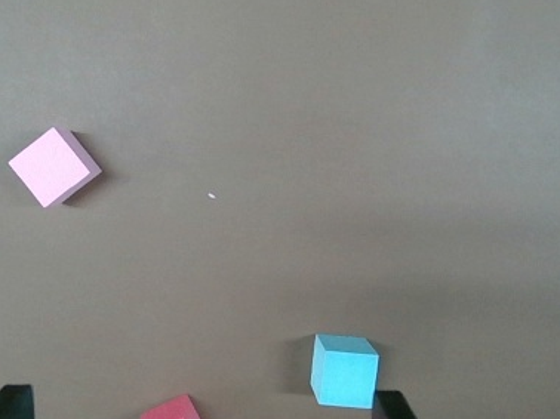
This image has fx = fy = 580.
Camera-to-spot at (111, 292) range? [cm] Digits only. 65.2
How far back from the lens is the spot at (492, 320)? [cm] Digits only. 69.9
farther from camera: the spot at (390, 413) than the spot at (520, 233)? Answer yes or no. no
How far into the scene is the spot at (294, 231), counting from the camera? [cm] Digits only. 66.6
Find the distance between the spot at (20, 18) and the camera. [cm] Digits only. 61.1
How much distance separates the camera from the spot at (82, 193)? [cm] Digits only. 63.8
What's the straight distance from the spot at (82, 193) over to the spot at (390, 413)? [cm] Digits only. 56.3
